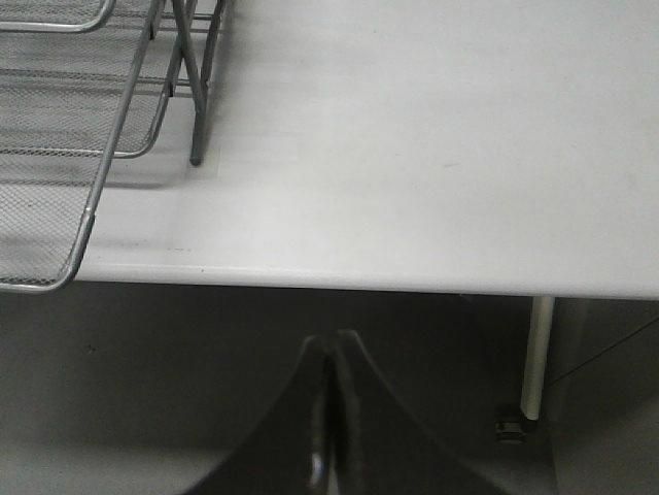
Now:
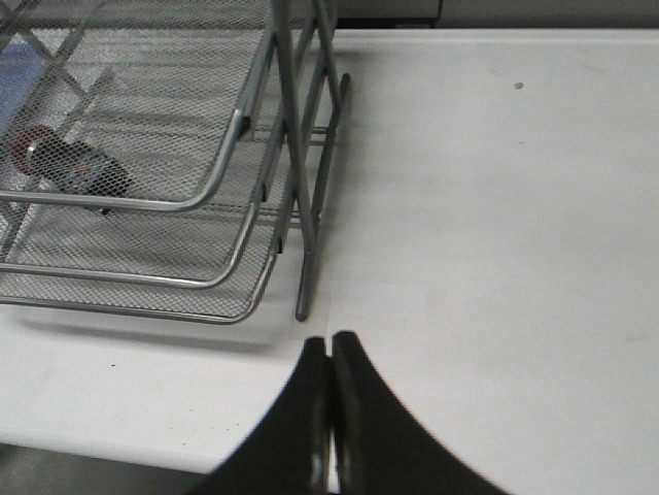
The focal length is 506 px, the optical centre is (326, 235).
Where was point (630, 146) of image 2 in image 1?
[456, 34]
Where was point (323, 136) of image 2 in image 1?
[209, 22]
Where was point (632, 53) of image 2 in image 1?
out of view
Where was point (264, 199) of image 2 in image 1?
[153, 38]
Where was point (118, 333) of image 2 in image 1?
[31, 182]
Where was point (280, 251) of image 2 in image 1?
[171, 94]
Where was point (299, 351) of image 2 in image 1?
[193, 186]
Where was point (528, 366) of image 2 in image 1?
[372, 186]
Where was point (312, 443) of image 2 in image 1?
on the gripper
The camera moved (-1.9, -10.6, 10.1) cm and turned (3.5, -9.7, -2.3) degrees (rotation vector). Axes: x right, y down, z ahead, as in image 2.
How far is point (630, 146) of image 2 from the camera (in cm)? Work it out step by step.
Same point in image 1: (456, 34)
Lens distortion: small
Corrected for the turn = (456, 34) rotated by (-3.5, 9.7, 2.3) degrees = (556, 65)
Disparity in y = 65 - 146 = -81 px
Pixels from centre = 65 - 235 = -170 px
Depth = (focal length * move down - pixels from centre * move ahead) / disparity = (506 * (-10.6) - (-170) * 10.1) / (-81) = (-5363.6 - (-1717)) / (-81) = -3646.6 / (-81) = 45.0 cm
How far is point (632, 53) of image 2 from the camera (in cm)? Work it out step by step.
Same point in image 1: out of view, so can't triangulate
Depth by eye ≈ 51.7 cm
